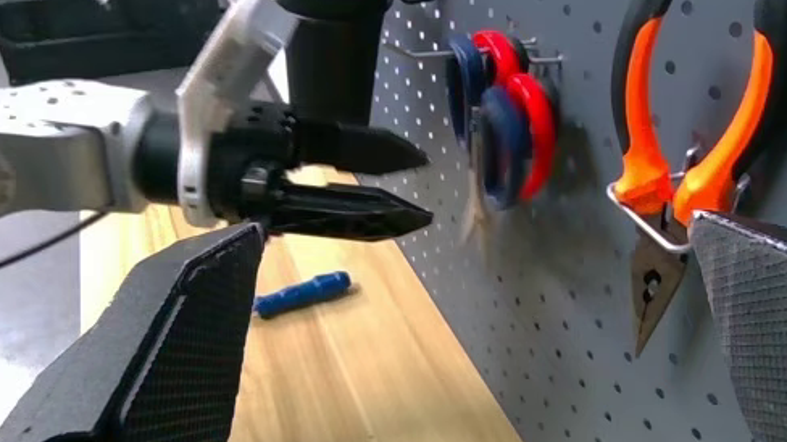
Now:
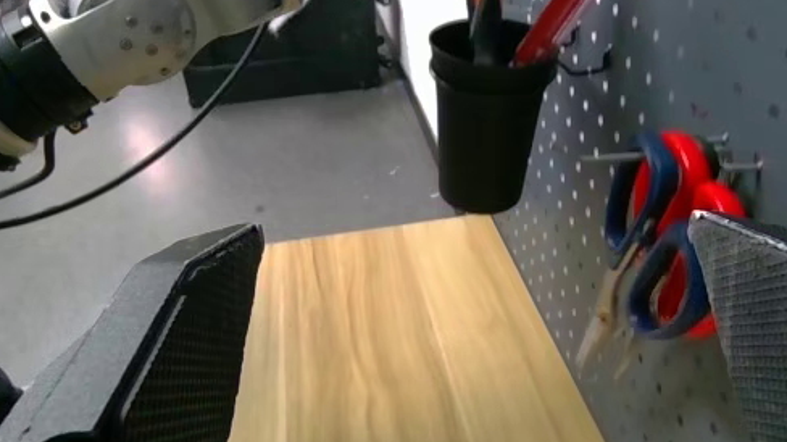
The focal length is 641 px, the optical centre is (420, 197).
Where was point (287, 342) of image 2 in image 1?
hidden
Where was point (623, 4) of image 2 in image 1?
out of view
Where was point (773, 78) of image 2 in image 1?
out of view
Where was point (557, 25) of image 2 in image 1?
out of view
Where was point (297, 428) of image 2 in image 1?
hidden
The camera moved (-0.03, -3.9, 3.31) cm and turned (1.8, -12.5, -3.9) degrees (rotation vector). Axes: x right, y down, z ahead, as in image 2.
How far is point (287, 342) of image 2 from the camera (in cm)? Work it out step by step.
Match in image 1: hidden, so can't triangulate
Estimated depth ≈ 57.4 cm
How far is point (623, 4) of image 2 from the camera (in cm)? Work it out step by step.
Match in image 1: out of view, so can't triangulate
Estimated depth ≈ 35.1 cm
